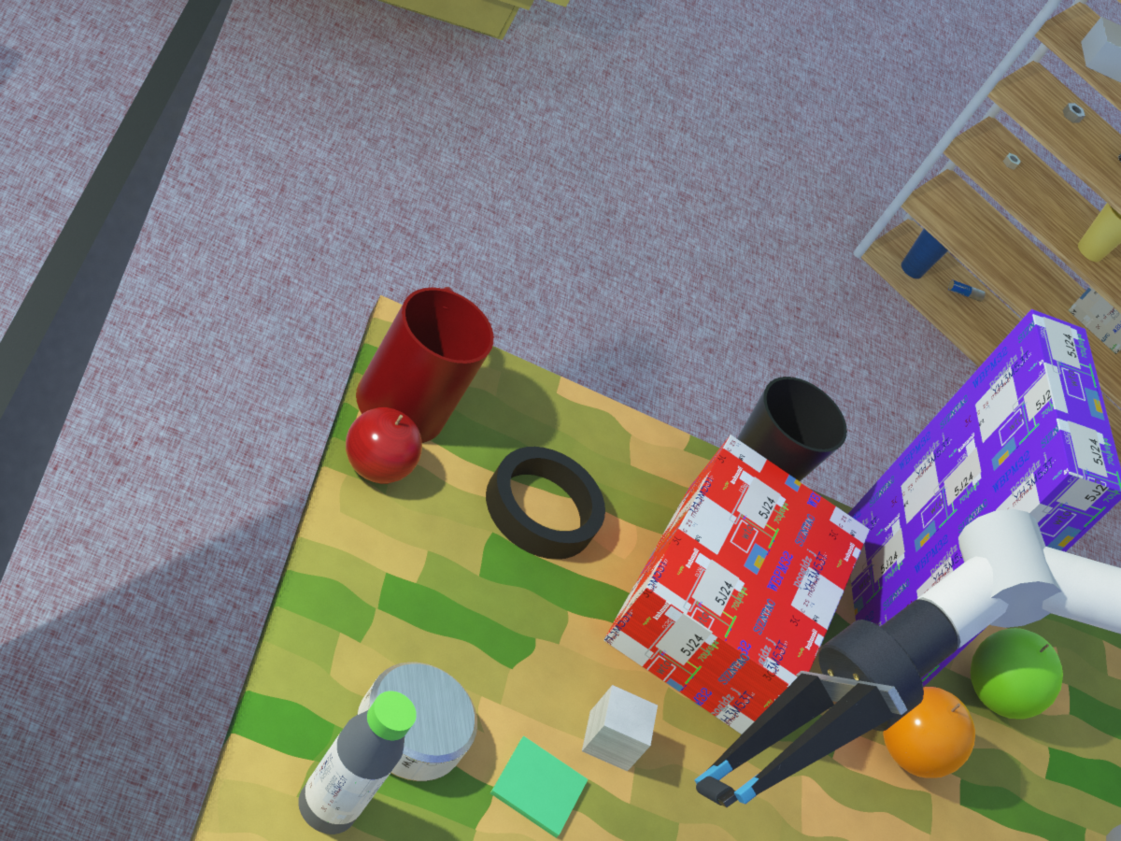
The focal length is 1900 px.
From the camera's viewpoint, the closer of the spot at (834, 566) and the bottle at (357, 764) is the bottle at (357, 764).
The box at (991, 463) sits 156 cm from the camera.
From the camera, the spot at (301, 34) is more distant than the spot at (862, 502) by 151 cm.
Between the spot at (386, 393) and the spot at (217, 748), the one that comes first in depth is the spot at (386, 393).
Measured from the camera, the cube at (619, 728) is 145 cm away.
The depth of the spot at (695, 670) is 153 cm.
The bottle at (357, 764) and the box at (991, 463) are 60 cm apart.
